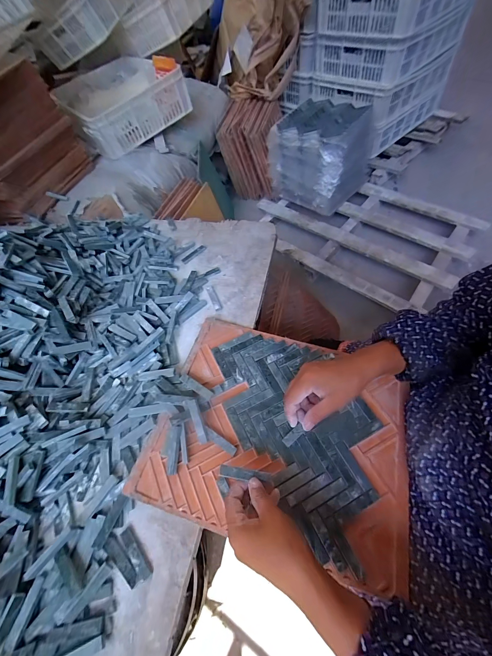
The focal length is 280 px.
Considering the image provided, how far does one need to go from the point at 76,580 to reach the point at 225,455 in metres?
0.22

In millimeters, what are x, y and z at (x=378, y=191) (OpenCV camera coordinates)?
(633, -650, 1316)

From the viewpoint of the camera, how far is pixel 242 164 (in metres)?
1.50

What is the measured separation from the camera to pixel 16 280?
0.50 metres

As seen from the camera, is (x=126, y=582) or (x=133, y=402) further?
(x=133, y=402)

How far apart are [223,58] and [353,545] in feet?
8.35

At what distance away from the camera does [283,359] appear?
1.532 feet

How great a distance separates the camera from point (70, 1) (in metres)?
1.17

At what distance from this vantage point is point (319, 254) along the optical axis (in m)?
1.15

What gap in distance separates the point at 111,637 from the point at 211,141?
176.9 cm

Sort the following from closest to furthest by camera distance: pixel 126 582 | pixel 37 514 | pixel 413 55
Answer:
pixel 126 582 < pixel 37 514 < pixel 413 55

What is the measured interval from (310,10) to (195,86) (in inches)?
27.21

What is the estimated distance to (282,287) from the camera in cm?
84.0

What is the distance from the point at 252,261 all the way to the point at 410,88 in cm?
128.7

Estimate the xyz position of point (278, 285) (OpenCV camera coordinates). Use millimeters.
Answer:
(99, -131, 842)

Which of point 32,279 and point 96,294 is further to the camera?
point 96,294

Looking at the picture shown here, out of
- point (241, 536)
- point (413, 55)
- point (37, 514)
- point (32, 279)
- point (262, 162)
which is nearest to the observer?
point (241, 536)

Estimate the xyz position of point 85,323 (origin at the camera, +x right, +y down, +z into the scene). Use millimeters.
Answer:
(-304, -8, 523)

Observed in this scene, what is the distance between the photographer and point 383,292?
0.96 m

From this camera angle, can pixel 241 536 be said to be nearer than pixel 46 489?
Yes

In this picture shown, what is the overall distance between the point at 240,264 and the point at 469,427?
0.46 meters

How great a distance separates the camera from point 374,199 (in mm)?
1278

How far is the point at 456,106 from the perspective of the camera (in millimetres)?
1382
